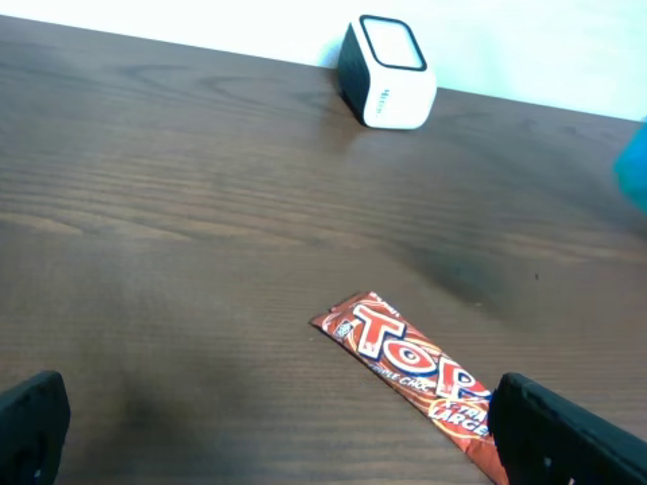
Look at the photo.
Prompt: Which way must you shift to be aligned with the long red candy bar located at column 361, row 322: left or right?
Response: right

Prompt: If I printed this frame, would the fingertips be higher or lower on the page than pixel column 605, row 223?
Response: lower

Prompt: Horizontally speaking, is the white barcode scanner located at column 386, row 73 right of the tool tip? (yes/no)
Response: yes

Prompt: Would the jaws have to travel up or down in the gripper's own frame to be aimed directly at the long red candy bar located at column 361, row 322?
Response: down

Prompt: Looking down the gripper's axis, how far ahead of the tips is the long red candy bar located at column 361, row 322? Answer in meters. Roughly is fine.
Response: about 0.16 meters

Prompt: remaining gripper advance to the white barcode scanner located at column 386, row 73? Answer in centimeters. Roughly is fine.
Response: about 43 centimeters

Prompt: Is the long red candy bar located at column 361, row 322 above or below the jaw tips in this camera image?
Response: above

